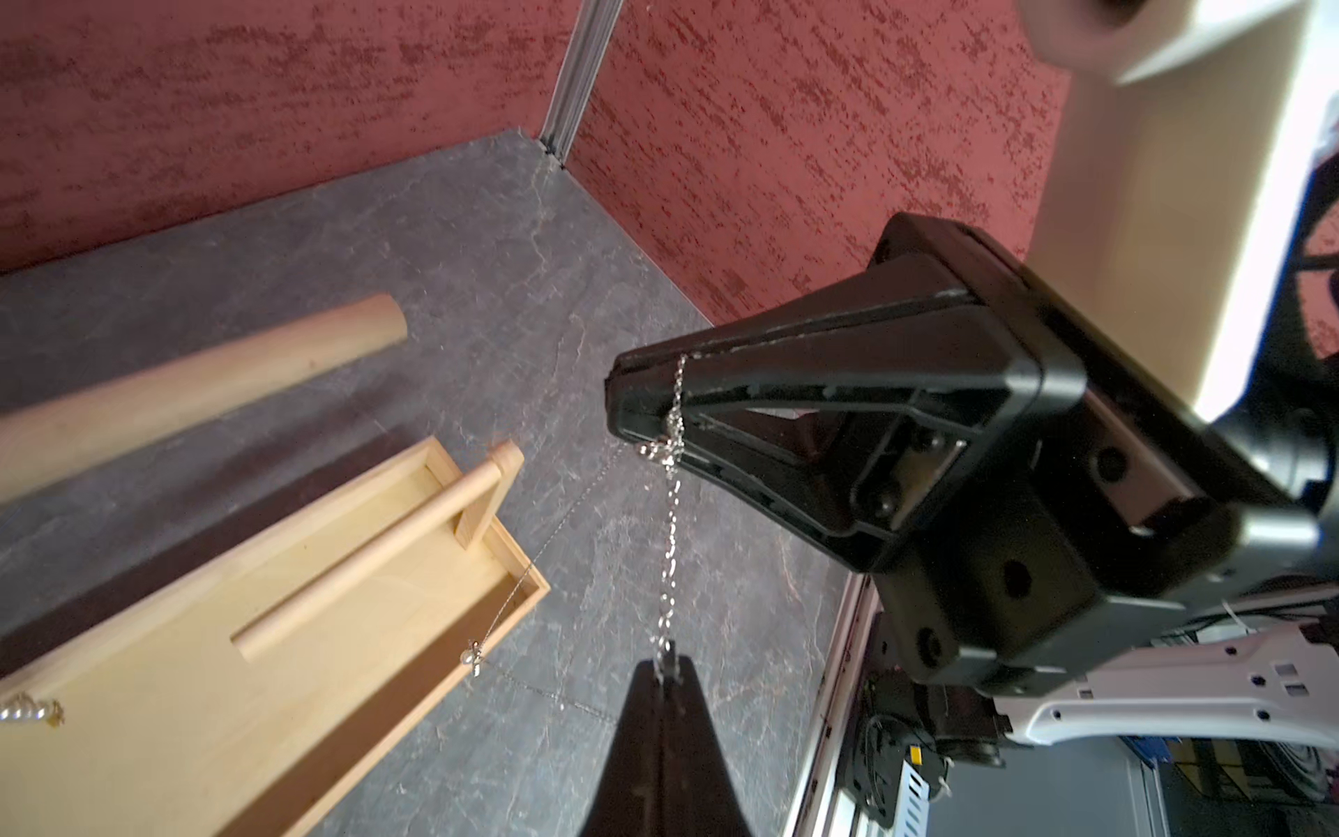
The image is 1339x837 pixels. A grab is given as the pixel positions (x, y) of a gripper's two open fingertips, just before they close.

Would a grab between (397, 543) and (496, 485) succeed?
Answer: No

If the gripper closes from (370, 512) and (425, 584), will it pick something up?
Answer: Yes

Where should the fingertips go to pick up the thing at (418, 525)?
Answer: [[380, 518], [418, 575]]

